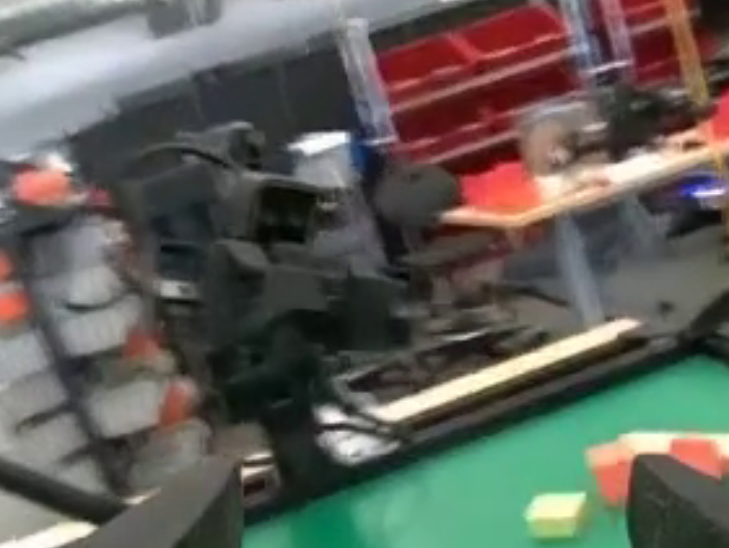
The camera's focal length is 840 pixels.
(1) Check if pixel column 125, row 445 is closer to camera than pixel column 299, row 388.
Solution: No
(2) Depth estimate for pixel column 701, row 138, please. Give it in feet. Round it.
Solution: 9 ft
(3) What depth would a depth sensor at the camera report for pixel column 341, row 120? Give it in feet. Round it.
Solution: 14 ft
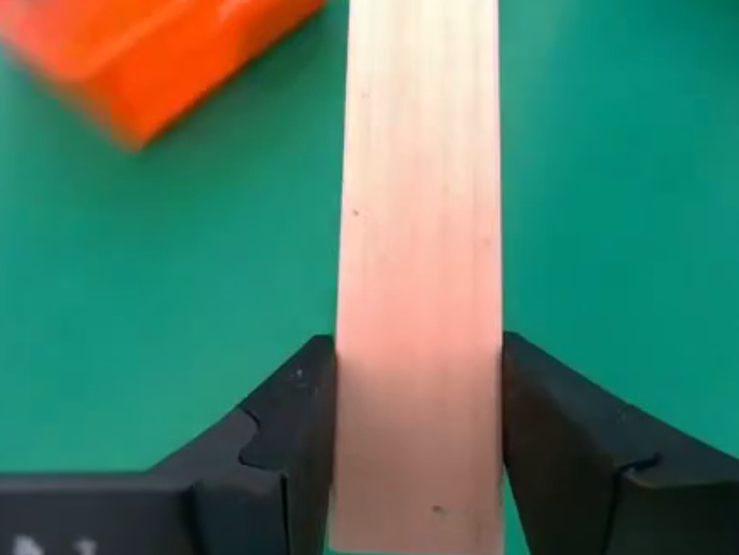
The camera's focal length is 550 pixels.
(4) Check if pixel column 175, row 493 is closer to camera than pixel column 126, row 297.
Solution: Yes
(5) Depth estimate for pixel column 692, row 104, please. Give it in feet. Round it.
Solution: 1 ft
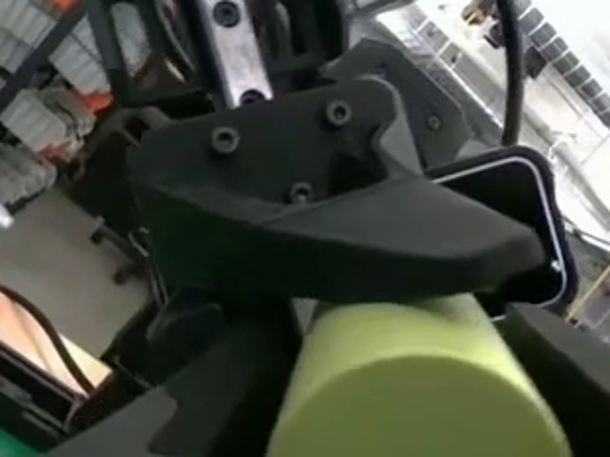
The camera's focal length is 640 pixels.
(6) Check if pixel column 206, row 148 is closer to camera than pixel column 59, row 187.
Solution: Yes
(7) Depth estimate for pixel column 61, row 234, please. Give it in feet. Round it.
Solution: 10 ft
